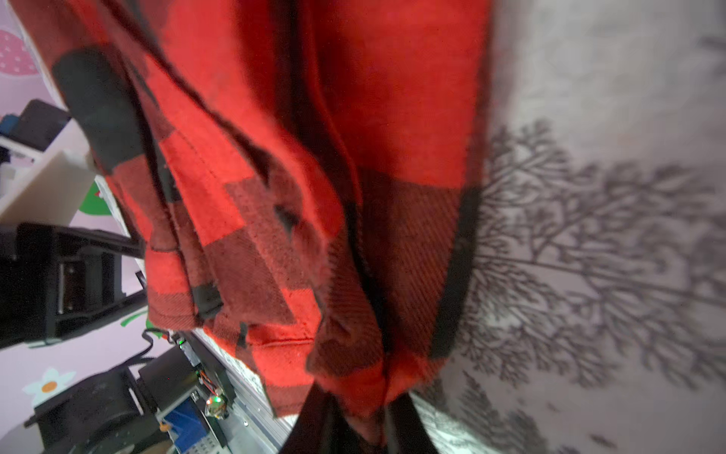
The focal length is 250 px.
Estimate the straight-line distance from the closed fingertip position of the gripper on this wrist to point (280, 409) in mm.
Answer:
48

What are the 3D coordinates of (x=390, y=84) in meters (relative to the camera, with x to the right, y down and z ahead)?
(0.006, -0.025, 0.049)

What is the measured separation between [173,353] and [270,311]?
0.355 m

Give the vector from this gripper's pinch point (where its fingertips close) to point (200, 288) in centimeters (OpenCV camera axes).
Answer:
(-7.0, -2.3, 1.9)

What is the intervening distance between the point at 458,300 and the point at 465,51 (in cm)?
5.1

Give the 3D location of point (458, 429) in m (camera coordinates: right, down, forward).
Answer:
(0.033, 0.065, 0.084)

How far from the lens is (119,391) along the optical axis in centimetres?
29.1

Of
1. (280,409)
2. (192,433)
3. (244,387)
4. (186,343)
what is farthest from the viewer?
(192,433)

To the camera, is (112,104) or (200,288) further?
(200,288)

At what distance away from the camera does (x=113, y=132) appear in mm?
89

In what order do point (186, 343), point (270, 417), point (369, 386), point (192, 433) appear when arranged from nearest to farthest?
point (369, 386)
point (270, 417)
point (186, 343)
point (192, 433)

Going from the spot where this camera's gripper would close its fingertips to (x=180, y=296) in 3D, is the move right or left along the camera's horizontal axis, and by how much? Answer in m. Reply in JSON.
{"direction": "left", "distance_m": 0.081}

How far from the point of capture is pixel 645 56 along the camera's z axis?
34mm

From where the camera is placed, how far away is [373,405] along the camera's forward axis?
68 millimetres

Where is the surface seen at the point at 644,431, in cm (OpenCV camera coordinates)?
(5.6, 3.9, 5.0)

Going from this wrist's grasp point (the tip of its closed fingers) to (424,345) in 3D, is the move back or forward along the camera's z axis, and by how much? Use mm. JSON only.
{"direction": "back", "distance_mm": 24}

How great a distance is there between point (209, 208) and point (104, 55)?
0.055 meters

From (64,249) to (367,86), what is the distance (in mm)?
197

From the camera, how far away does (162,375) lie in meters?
0.328

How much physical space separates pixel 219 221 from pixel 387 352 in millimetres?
69

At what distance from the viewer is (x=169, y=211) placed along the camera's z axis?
0.326ft

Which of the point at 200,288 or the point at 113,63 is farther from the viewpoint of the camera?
the point at 200,288

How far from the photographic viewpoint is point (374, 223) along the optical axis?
0.215 ft

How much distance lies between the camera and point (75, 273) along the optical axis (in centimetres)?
15.4

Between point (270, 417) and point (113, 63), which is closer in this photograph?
point (113, 63)

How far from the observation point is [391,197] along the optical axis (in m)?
0.060
